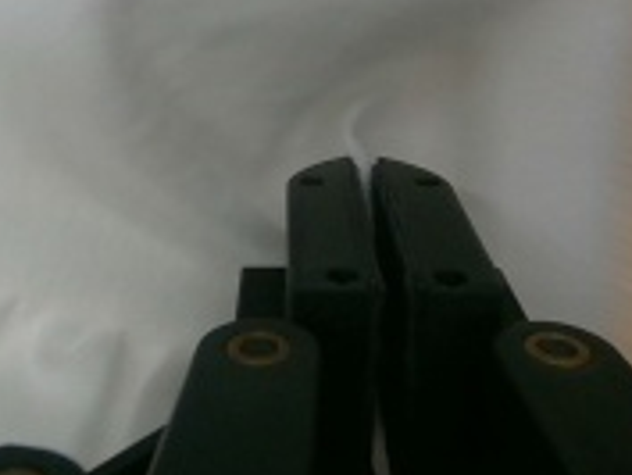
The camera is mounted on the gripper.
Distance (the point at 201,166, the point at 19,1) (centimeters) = 4.4
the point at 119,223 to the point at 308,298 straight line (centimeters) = 4.6
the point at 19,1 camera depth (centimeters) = 12.6
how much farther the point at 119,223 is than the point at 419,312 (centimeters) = 3.6
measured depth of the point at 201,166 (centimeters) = 11.8
